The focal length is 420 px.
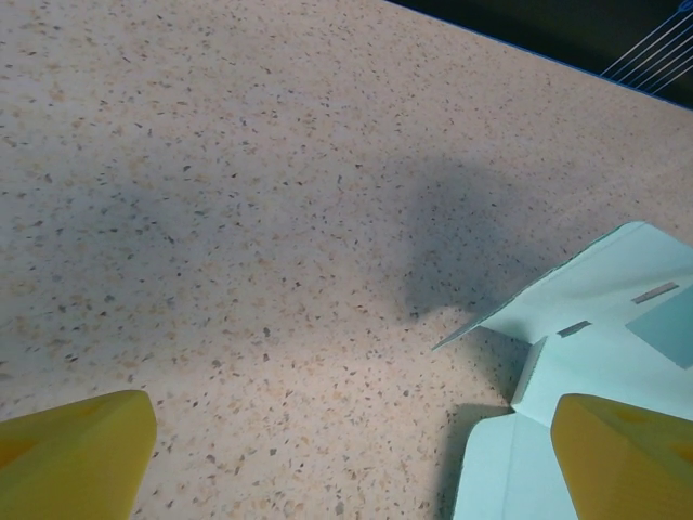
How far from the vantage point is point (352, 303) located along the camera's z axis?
0.22 m

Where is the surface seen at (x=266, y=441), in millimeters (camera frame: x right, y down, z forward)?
(-34, 78, 181)

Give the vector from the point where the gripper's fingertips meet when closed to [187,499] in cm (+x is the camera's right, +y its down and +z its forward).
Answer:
(-6.2, 5.8, 6.8)

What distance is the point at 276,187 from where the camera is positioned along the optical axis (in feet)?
0.76

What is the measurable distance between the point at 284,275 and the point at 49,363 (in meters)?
0.10

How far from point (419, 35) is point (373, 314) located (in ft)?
0.82

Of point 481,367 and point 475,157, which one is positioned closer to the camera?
point 481,367

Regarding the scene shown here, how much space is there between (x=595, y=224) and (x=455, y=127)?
151 millimetres

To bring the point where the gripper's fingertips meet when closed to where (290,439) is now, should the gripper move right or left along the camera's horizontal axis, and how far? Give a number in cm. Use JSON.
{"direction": "left", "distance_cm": 2.6}

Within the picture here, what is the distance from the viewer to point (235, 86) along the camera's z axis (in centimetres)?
24.4

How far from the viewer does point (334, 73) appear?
11.21 inches

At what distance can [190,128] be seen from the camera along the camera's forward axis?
22.1 centimetres

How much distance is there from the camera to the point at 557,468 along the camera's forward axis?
24.2cm

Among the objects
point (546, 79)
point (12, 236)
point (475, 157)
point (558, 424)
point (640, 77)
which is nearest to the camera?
point (558, 424)

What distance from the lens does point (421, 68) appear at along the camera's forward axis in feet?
1.08

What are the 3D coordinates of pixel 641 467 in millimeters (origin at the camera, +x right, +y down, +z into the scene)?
(47, 33, 66)

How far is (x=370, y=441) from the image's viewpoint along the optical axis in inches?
7.90

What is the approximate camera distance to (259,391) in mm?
187

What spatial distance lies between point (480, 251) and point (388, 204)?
0.239ft

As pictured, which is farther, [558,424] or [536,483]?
[536,483]

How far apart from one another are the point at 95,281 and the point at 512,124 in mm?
331

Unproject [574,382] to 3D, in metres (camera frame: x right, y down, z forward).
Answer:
(0.140, 0.076, 0.257)

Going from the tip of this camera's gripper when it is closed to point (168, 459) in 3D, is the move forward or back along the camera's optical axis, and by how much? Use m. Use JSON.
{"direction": "forward", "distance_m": 0.070}

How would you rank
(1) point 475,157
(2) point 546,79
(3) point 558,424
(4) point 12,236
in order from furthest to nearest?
(2) point 546,79 → (1) point 475,157 → (4) point 12,236 → (3) point 558,424

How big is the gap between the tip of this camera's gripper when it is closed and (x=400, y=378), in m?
0.13

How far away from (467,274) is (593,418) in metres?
0.19
